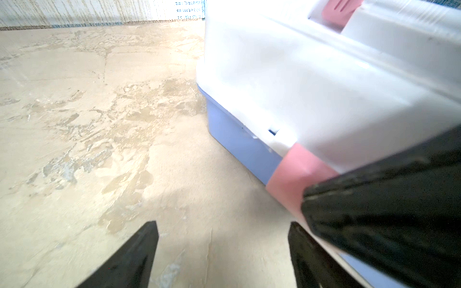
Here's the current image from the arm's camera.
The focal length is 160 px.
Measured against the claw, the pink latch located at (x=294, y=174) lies right.
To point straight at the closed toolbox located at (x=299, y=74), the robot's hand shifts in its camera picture up.
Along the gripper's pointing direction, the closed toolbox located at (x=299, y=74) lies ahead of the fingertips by 2.3cm.
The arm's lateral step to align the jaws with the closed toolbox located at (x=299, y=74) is 3.9cm to the right.
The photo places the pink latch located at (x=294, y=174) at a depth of 7.7cm.
